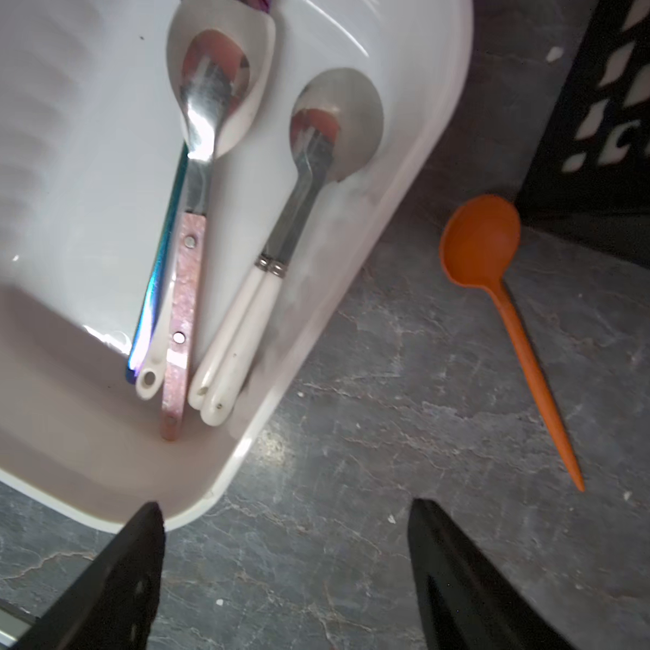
Between saying the pink handle at 193,222 is on the photo's right and saying it is on the photo's left, which is the mistake, the first or the second?
the first
Nudging the pink handle at 193,222 sideways with fingers on its right side in the camera's view: toward the gripper or away from the gripper?
away from the gripper
Between saying the orange spoon at 483,229 is on the photo's right and saying it is on the photo's left, which is the mistake, the second or the first?
the second
